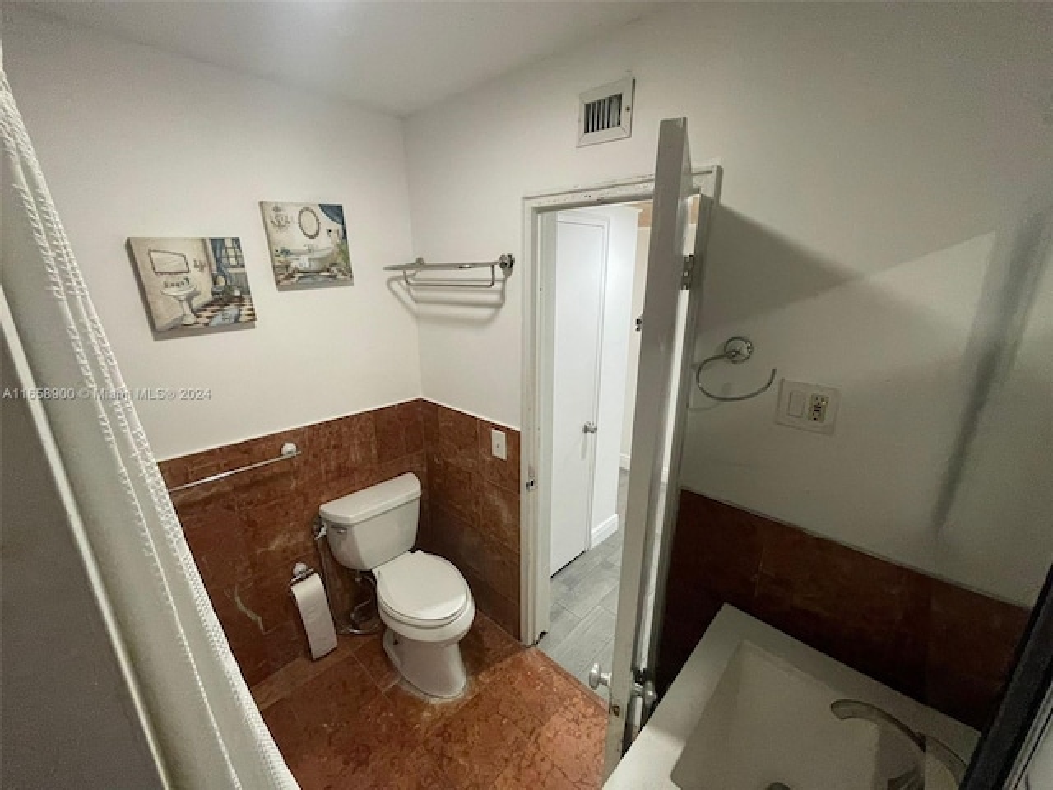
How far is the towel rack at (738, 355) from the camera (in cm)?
101.8
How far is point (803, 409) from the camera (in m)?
0.958
